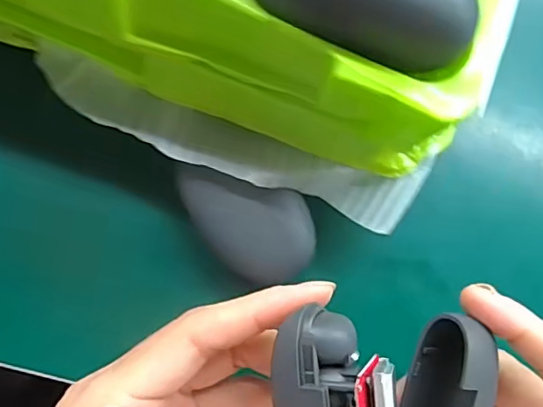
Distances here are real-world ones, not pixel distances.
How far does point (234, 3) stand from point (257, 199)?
7.8 centimetres

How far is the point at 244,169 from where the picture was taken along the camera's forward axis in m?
0.210

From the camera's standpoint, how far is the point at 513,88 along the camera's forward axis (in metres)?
0.257

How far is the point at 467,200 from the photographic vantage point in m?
0.252

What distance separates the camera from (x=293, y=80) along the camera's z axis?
178mm

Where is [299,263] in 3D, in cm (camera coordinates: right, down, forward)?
(1.2, 2.6, 22.3)

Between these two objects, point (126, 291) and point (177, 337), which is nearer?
point (177, 337)

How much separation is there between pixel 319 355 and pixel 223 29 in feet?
0.335

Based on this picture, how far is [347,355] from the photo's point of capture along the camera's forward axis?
16.0cm

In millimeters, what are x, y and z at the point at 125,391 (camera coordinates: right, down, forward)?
(-45, 59, 170)

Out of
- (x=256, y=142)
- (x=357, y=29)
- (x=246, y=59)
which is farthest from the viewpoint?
(x=256, y=142)

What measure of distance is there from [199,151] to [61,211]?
74 mm

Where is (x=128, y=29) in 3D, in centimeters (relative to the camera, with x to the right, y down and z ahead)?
(-4.1, -5.0, 17.7)

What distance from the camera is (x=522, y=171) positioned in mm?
254

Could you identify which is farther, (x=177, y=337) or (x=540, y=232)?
(x=540, y=232)

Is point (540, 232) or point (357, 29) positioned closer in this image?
point (357, 29)

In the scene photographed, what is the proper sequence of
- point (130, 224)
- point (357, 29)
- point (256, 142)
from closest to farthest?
1. point (357, 29)
2. point (256, 142)
3. point (130, 224)

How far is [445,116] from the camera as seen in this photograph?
162 millimetres

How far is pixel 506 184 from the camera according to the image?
0.253m

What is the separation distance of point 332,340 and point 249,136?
91 millimetres

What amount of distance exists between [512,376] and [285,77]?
0.140 meters

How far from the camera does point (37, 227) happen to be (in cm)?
24.7
